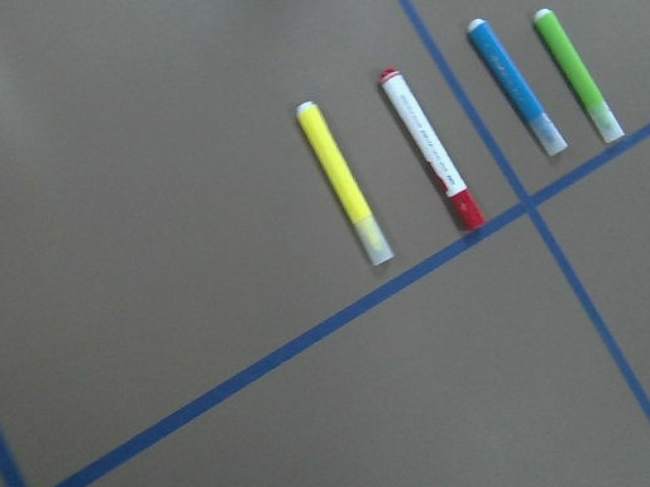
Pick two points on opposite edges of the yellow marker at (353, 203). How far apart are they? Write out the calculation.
Physical span ≈ 12.8 cm
Opposite edges: (303, 104), (383, 261)
Span in the image = √((383 - 303)² + (261 - 104)²) = 176 px
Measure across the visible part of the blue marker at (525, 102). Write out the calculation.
Physical span ≈ 12.6 cm
Opposite edges: (472, 22), (558, 150)
Span in the image = √((558 - 472)² + (150 - 22)²) = 154 px
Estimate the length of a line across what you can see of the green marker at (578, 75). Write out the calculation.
Physical span ≈ 12.8 cm
Opposite edges: (539, 10), (616, 138)
Span in the image = √((616 - 539)² + (138 - 10)²) = 149 px
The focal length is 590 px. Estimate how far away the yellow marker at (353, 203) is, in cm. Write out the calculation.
Depth = focal length · physical span / span in the image = 590 · 12.8 / 176 = 42.9 cm
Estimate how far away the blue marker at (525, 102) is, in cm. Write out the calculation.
Depth = focal length · physical span / span in the image = 590 · 12.6 / 154 = 48.3 cm
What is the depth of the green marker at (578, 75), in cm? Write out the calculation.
Depth = focal length · physical span / span in the image = 590 · 12.8 / 149 = 50.7 cm
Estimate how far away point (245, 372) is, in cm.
37.6
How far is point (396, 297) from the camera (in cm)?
41.6
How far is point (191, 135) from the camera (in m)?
0.403
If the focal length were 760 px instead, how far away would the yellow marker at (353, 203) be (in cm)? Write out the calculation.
Depth = focal length · physical span / span in the image = 760 · 12.8 / 176 = 55.3 cm
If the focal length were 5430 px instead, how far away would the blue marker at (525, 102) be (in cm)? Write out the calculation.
Depth = focal length · physical span / span in the image = 5430 · 12.6 / 154 = 444.3 cm
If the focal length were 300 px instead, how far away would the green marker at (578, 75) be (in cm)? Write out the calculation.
Depth = focal length · physical span / span in the image = 300 · 12.8 / 149 = 25.8 cm
